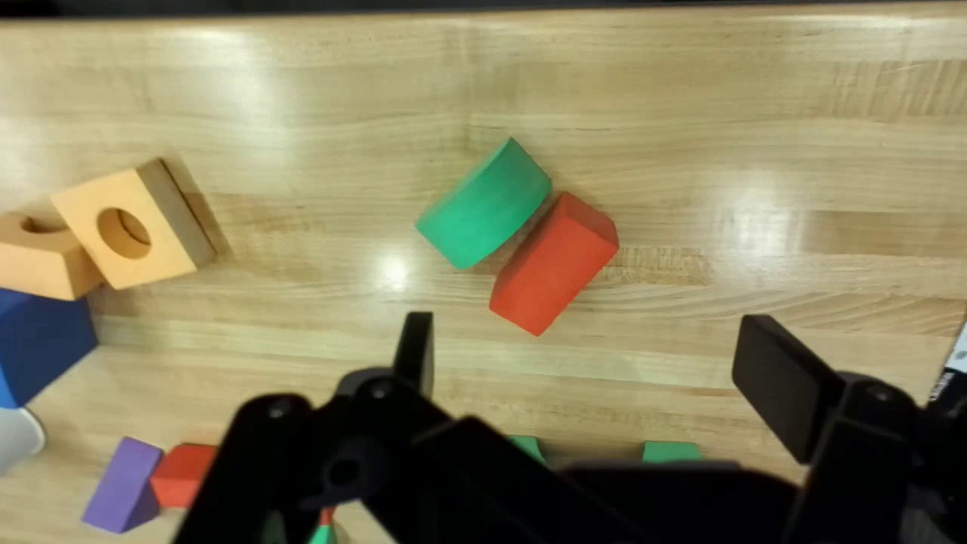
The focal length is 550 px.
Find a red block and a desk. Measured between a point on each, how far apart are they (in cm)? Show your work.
Red block: pixel (553, 267), depth ≈ 31.1 cm
Desk: pixel (318, 97), depth ≈ 32.2 cm
Offset across the image ≈ 16.7 cm
Depth offset = 32.2 - 31.1 = 1.1 cm
Distance = sqrt(offset across the image^2 + depth offset^2) = sqrt(16.7^2 + 1.1^2) = 16.7 cm
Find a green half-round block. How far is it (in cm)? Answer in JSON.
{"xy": [485, 205], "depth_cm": 29.8}
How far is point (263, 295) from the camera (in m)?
0.39
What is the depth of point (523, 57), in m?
0.29
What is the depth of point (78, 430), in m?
0.49
